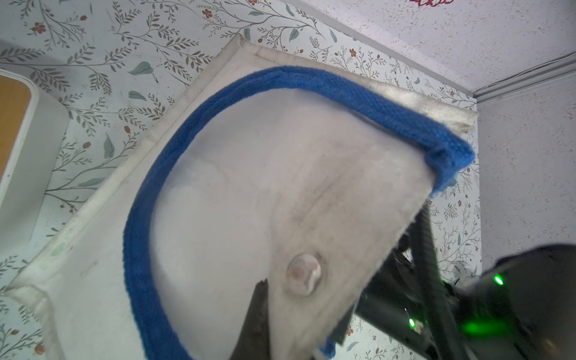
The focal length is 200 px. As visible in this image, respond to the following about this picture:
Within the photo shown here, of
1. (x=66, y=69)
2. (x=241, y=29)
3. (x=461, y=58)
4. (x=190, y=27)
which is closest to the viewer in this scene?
(x=66, y=69)

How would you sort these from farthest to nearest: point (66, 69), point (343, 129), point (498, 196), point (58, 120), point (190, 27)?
point (498, 196) > point (190, 27) > point (66, 69) > point (58, 120) > point (343, 129)

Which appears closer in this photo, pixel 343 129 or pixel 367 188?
pixel 367 188

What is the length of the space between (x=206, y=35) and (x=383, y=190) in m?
0.373

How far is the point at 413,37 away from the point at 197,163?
62.2cm

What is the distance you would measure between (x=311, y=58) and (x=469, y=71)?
1.755 ft

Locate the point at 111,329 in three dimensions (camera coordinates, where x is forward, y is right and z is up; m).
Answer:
(0.124, -0.101, -0.088)

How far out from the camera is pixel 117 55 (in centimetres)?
28.3

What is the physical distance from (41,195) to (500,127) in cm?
107.3

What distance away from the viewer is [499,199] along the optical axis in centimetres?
61.1

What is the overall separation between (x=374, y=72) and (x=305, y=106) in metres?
0.442

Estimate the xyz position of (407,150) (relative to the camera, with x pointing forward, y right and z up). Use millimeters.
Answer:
(79, 52, 10)

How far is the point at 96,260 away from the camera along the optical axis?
144 mm

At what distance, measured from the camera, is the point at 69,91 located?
0.261 meters

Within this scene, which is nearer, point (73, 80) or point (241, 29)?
point (73, 80)

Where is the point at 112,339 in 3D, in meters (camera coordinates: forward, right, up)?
(0.122, -0.098, -0.092)

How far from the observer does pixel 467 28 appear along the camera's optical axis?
461mm

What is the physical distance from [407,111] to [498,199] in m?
0.832

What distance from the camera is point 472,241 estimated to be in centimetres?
54.9

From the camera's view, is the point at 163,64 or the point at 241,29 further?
the point at 241,29

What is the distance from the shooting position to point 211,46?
0.331 meters

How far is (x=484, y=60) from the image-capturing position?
545 mm

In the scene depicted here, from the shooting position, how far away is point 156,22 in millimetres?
304
